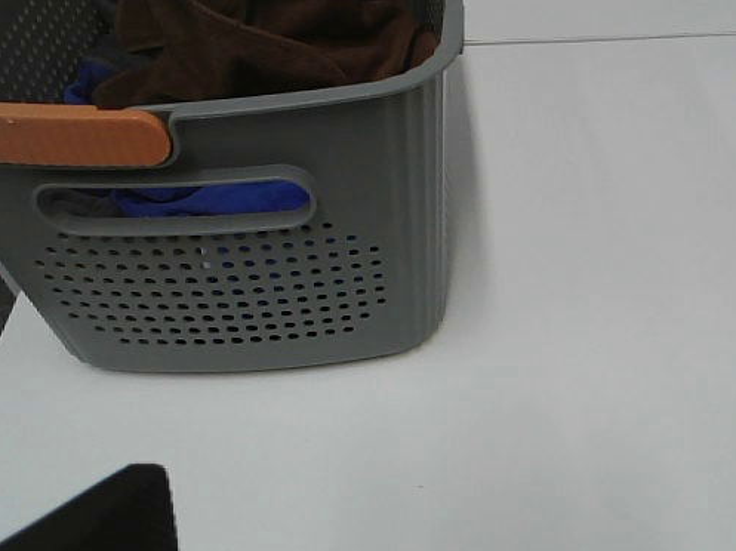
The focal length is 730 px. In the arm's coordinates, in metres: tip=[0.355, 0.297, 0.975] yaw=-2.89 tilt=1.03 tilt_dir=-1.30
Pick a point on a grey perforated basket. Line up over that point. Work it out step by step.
Grey perforated basket: at (249, 295)
Spot straight below the gripper: below the picture
Gap right in the picture: about -0.114 m
Gap up in the picture: about 0.196 m
Picture right, in the arm's axes = (cos(yaw), sin(yaw)) = (cos(-2.89), sin(-2.89)) = (-0.969, -0.249)
Picture up, in the arm's axes = (-sin(yaw), cos(yaw)) = (0.249, -0.969)
Move = gap right * picture right + gap up * picture up = -0.114 * (-0.969, -0.249) + 0.196 * (0.249, -0.969) = (0.159, -0.162) m
New position = tip + move = (0.355, 0.297) + (0.159, -0.162) = (0.514, 0.135) m
Distance to move = sqrt(0.159^2 + (-0.162)^2) = 0.227 m
Lined up already (within 0.02 m)? 0.227 >= 0.02, so no
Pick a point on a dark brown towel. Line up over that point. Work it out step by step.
Dark brown towel: at (271, 43)
Spot straight below the gripper: below the picture
Gap right in the picture: about -0.115 m
Gap up in the picture: about 0.343 m
Picture right, in the arm's axes = (cos(yaw), sin(yaw)) = (cos(-2.89), sin(-2.89)) = (-0.969, -0.249)
Picture up, in the arm's axes = (-sin(yaw), cos(yaw)) = (0.249, -0.969)
Move = gap right * picture right + gap up * picture up = -0.115 * (-0.969, -0.249) + 0.343 * (0.249, -0.969) = (0.197, -0.304) m
New position = tip + move = (0.355, 0.297) + (0.197, -0.304) = (0.552, -0.007) m
Distance to move = sqrt(0.197^2 + (-0.304)^2) = 0.362 m
Lined up already (within 0.02 m)? 0.362 >= 0.02, so no
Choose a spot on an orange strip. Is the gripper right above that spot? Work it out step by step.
Orange strip: at (79, 135)
Spot straight below the gripper: below the picture
Gap right in the picture: about -0.150 m
Gap up in the picture: about 0.182 m
Picture right, in the arm's axes = (cos(yaw), sin(yaw)) = (cos(-2.89), sin(-2.89)) = (-0.969, -0.249)
Picture up, in the arm's axes = (-sin(yaw), cos(yaw)) = (0.249, -0.969)
Move = gap right * picture right + gap up * picture up = -0.150 * (-0.969, -0.249) + 0.182 * (0.249, -0.969) = (0.191, -0.139) m
New position = tip + move = (0.355, 0.297) + (0.191, -0.139) = (0.546, 0.158) m
Distance to move = sqrt(0.191^2 + (-0.139)^2) = 0.236 m
Lined up (within 0.02 m)? 0.236 >= 0.02, so no
